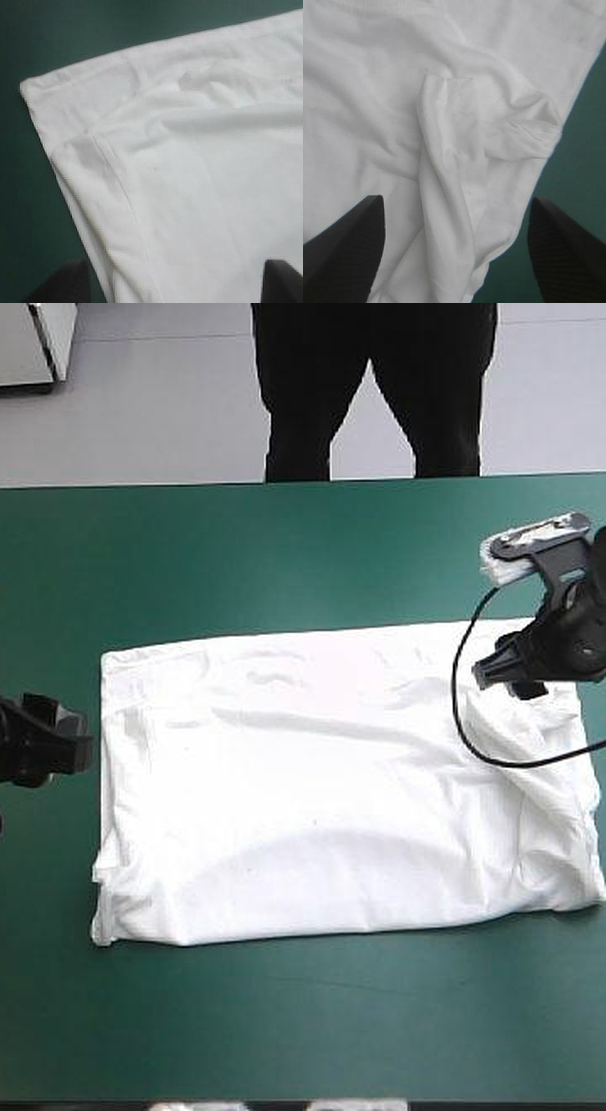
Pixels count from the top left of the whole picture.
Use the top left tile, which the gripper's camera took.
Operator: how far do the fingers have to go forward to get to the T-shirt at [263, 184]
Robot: 0.290 meters
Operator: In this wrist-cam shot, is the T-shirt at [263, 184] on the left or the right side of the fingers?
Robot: Right
